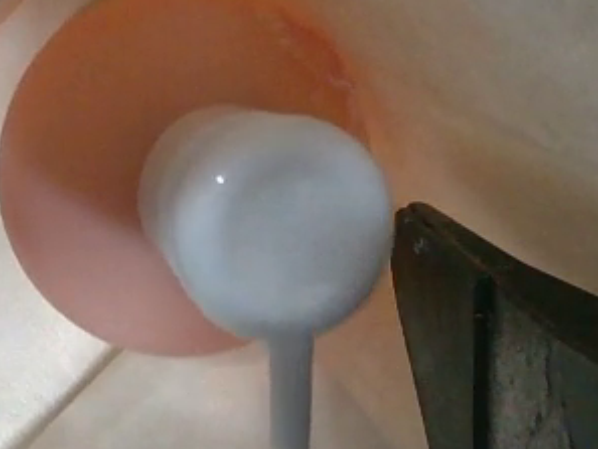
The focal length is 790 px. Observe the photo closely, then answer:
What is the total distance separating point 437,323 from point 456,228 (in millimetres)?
15

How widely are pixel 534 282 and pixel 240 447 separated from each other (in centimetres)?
20.7

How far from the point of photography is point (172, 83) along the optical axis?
15.1 centimetres

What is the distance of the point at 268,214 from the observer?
0.327 ft

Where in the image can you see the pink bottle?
[87, 228]

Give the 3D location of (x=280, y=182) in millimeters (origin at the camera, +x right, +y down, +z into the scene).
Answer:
(-2, -5, 100)

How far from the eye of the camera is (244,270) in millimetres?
101

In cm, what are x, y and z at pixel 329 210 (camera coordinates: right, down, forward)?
(0.4, -0.2, 10.2)

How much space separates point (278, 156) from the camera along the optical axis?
10.0 centimetres

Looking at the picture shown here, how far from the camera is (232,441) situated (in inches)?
11.54

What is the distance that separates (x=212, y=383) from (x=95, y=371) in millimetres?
41

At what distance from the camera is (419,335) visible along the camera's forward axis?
0.14 meters

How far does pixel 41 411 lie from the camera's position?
267mm

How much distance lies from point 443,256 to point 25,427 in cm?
18.9

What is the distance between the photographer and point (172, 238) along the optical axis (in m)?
0.10
